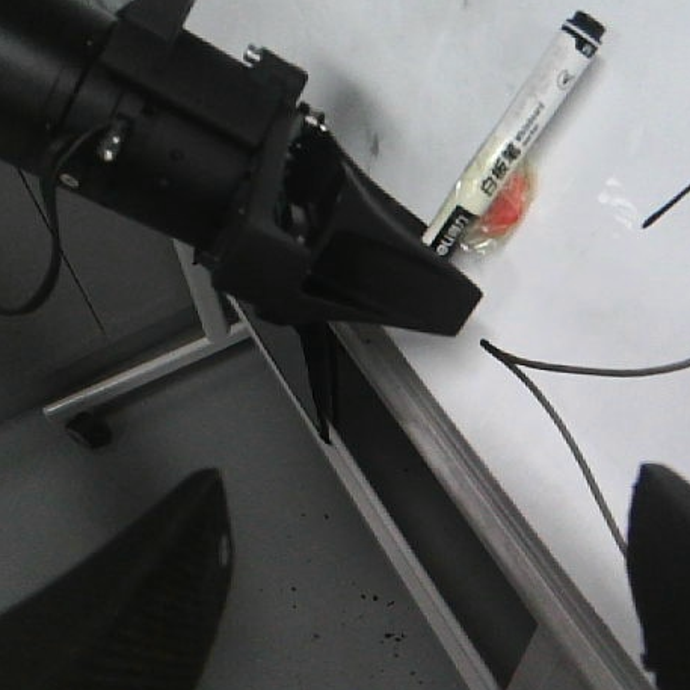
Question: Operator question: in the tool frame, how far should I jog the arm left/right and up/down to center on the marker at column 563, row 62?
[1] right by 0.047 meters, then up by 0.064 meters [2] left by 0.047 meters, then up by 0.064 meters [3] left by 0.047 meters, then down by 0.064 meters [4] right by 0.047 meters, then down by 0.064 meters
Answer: 1

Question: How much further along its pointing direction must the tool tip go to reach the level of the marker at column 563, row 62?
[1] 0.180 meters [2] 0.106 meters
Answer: 1

